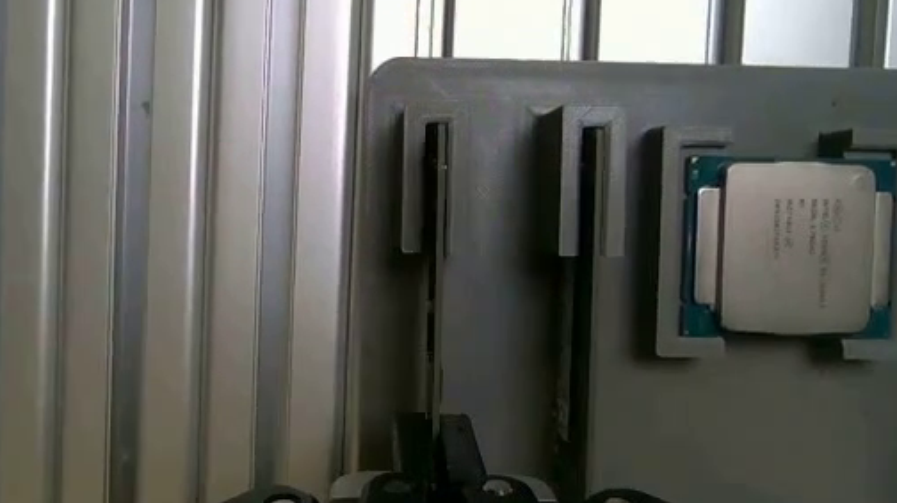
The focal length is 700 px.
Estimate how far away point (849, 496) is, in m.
0.19
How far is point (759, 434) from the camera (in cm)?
18.5
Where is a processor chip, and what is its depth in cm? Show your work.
Pixel: (796, 231)
Edge pixels: (794, 335), (800, 162)
Apparent size = √((800 − 794)² + (335 − 162)²) = 173 px
True size ≈ 4.2 cm
Depth = focal length × true size / apparent size = 700 × 4.2 / 173 = 17.0 cm
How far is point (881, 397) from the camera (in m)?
0.18
